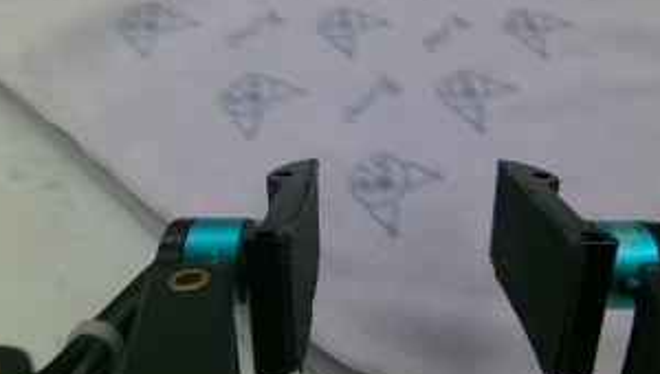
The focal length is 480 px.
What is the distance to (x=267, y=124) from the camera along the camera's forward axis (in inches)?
6.91

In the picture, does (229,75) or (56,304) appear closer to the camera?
(56,304)

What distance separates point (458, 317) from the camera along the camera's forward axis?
13.6cm

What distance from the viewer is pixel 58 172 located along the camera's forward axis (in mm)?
165

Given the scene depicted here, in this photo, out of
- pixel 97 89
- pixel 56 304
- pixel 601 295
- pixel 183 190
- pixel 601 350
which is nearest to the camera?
pixel 601 295

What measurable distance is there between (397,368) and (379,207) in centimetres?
5.0

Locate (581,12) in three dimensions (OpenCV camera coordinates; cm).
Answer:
(11.4, -7.9, 20.5)

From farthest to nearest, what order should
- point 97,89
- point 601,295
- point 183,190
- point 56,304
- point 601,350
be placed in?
point 97,89 → point 183,190 → point 56,304 → point 601,350 → point 601,295

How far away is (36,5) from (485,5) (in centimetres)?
19.7

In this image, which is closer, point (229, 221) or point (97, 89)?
point (229, 221)

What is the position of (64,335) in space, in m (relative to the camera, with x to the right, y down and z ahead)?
(-0.072, 0.040, 0.135)

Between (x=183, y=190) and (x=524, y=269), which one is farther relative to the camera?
(x=183, y=190)

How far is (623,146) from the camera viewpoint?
16.5cm

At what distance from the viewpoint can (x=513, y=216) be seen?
0.09 m

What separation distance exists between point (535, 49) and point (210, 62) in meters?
0.13

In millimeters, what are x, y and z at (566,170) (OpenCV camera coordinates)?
(82, -6, 161)

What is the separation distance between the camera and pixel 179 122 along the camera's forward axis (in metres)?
0.18

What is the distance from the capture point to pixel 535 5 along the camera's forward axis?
208mm

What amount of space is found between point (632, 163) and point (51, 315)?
0.19 m

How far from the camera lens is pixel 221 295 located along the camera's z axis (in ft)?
0.22

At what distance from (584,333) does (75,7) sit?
0.23 metres

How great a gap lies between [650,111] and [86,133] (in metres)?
0.21

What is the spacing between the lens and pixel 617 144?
0.17 meters
